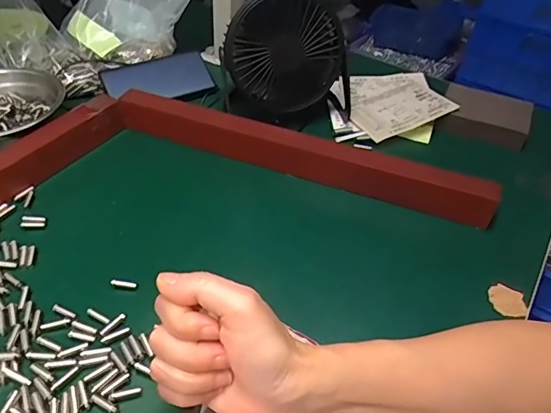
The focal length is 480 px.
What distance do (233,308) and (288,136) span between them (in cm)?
25.4

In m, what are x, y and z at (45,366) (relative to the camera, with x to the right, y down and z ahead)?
(-0.161, 0.112, 0.332)

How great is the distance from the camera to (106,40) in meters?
0.584

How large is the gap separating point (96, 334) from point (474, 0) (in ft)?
5.710

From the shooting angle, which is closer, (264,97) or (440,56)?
(264,97)

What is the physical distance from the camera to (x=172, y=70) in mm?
599

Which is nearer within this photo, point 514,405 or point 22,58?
point 514,405

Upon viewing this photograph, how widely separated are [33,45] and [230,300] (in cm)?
47.6

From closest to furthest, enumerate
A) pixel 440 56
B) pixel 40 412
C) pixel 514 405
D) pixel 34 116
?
1. pixel 514 405
2. pixel 40 412
3. pixel 34 116
4. pixel 440 56

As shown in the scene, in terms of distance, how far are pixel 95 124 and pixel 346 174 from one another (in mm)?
270

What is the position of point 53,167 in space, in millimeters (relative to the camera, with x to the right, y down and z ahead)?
(-232, -41, 497)

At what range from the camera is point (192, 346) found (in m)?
0.260

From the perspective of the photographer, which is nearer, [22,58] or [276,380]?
[276,380]

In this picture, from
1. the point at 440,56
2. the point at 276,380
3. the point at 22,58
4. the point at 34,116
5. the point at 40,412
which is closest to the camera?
the point at 276,380

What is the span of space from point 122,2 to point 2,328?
1.432 ft

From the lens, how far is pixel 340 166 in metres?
0.458

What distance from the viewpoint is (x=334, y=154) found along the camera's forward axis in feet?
1.501

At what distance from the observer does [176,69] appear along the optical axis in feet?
1.965

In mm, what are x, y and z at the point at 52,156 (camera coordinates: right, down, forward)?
(-233, -52, 495)

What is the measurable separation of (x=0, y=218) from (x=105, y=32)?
0.890ft

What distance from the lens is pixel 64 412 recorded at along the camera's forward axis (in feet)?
1.017

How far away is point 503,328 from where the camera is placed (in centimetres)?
30.5

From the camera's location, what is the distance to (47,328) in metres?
0.355
